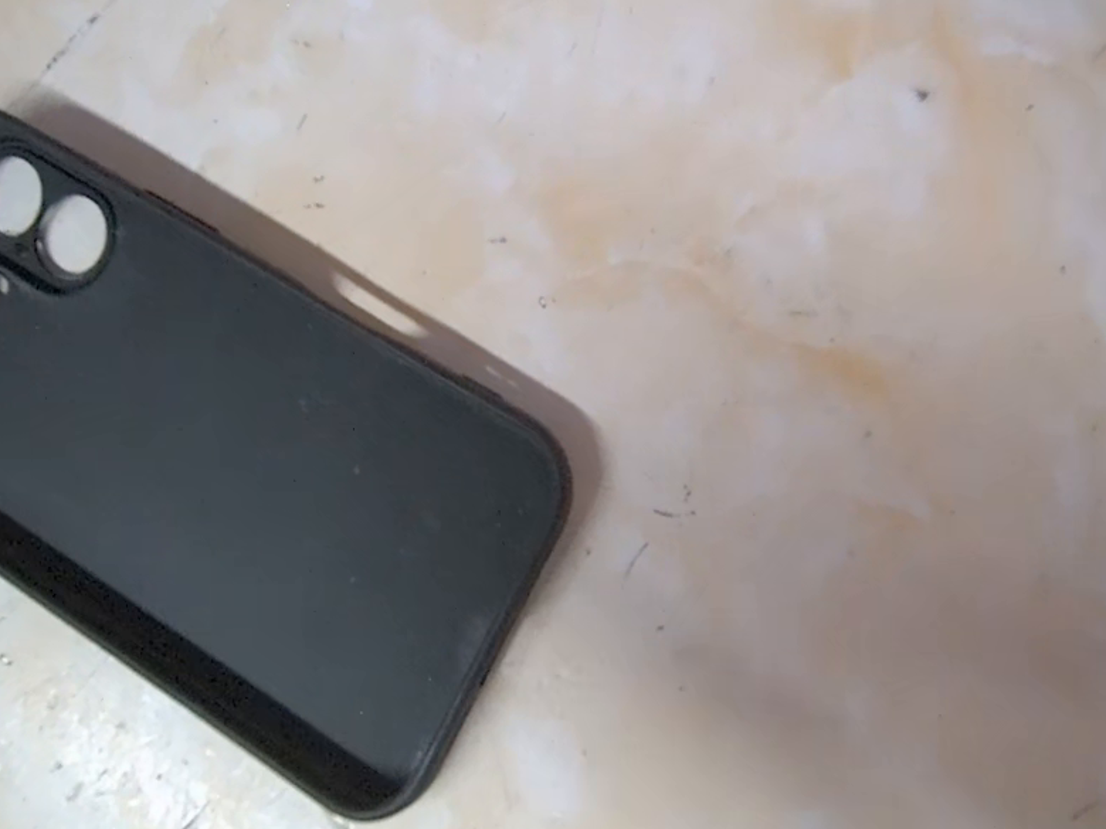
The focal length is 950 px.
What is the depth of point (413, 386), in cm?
17.9
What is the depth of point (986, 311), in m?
0.166
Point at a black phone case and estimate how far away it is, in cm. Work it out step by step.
Pixel: (260, 498)
Opposite edges: (77, 627), (283, 278)
Apparent size = √((283 - 77)² + (627 - 278)²) = 405 px
Real size ≈ 7.5 cm
Depth = focal length · real size / apparent size = 950 · 7.5 / 405 = 17.6 cm
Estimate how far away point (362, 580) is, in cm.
17.8
